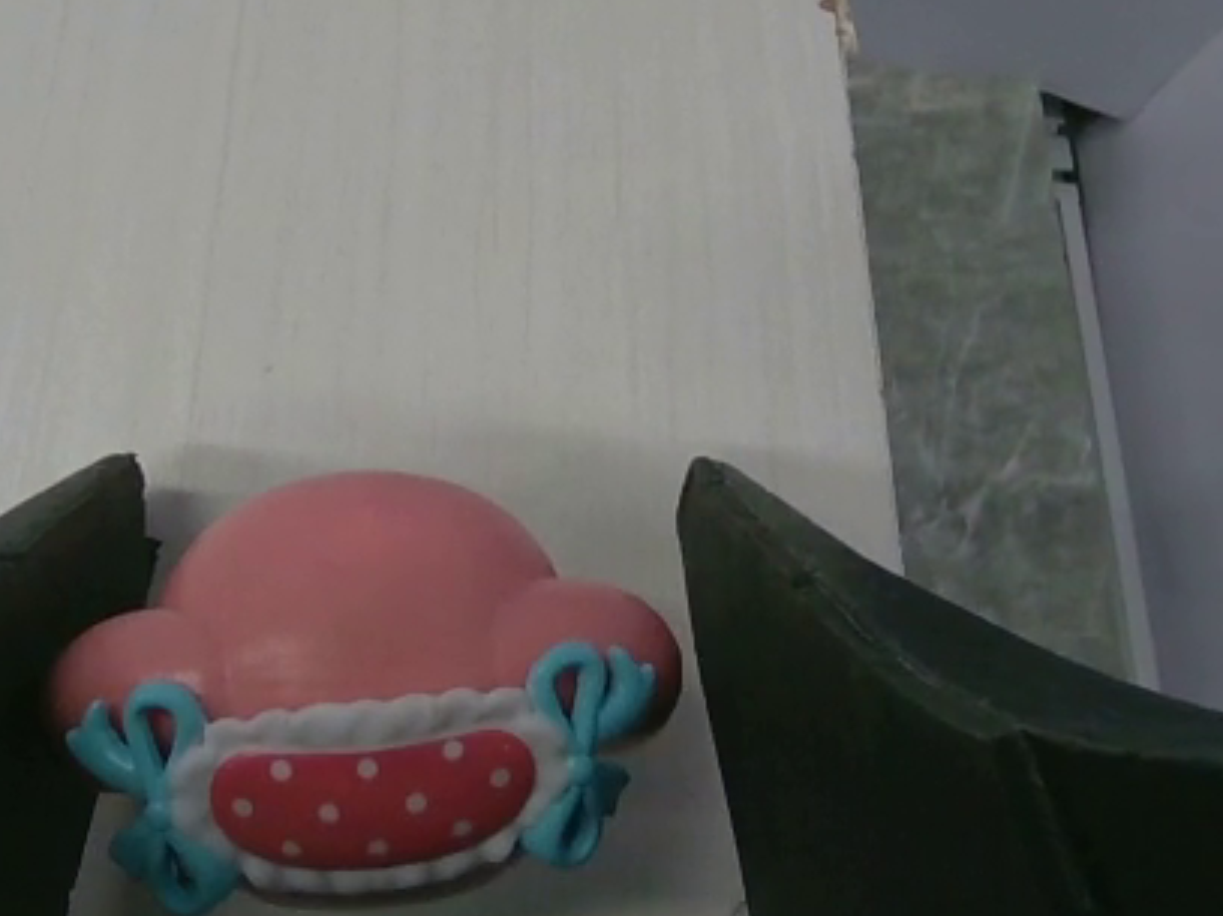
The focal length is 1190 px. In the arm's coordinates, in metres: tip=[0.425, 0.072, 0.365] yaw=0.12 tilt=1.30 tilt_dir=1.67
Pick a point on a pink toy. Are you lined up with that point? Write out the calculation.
Pink toy: at (365, 695)
Where the gripper would land if lowered vertically: (410, 506)
Gap right in the picture ≈ -0.004 m
Gap up in the picture ≈ -0.031 m
Picture right, in the arm's axes = (cos(yaw), sin(yaw)) = (cos(0.12), sin(0.12)) = (0.993, 0.120)
Picture up, in the arm's axes = (-sin(yaw), cos(yaw)) = (-0.120, 0.993)
Move = gap right * picture right + gap up * picture up = -0.004 * (0.993, 0.120) + (-0.031) * (-0.120, 0.993) = (0.000, -0.031) m
Target = tip + move = (0.425, 0.072) + (0.000, -0.031) = (0.425, 0.041) m
Length of the move = sqrt(0.000^2 + (-0.031)^2) = 0.031 m
Lined up (within 0.02 m)? 0.031 >= 0.02, so no
